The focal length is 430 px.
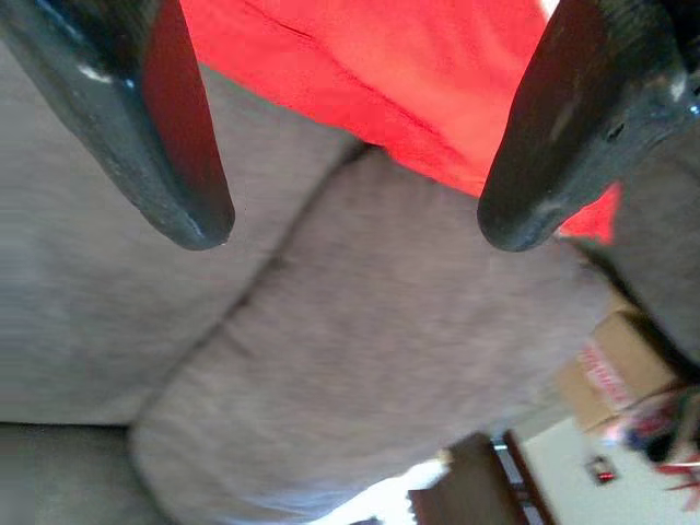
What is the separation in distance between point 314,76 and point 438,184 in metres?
0.120

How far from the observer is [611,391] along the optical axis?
0.962 metres

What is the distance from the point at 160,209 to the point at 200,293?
0.344 meters

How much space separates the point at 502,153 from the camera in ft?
0.313

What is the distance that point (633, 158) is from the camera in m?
0.062

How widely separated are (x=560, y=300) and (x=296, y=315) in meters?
0.211

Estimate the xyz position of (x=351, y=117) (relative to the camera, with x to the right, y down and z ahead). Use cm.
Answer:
(-0.2, -9.2, 27.4)

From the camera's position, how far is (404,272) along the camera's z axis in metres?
0.318

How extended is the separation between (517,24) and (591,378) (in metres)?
0.965

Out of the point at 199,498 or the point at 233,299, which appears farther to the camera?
the point at 199,498

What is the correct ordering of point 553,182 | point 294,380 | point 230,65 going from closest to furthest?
1. point 553,182
2. point 230,65
3. point 294,380

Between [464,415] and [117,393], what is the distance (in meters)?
0.379

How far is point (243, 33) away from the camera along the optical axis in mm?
209

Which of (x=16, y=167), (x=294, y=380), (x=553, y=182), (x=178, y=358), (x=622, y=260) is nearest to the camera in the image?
(x=553, y=182)

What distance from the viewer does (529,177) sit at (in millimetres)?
81

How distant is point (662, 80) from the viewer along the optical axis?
2.04 inches

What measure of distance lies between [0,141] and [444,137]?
279mm

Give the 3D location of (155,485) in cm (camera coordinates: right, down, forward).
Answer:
(-24.2, 27.2, 52.7)

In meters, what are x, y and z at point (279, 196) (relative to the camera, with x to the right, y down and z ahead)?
(-0.062, -0.055, 0.361)

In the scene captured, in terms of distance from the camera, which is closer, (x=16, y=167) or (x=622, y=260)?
(x=16, y=167)

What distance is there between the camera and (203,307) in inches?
16.45

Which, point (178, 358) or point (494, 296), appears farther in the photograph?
point (178, 358)

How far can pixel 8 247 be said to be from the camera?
0.316 metres
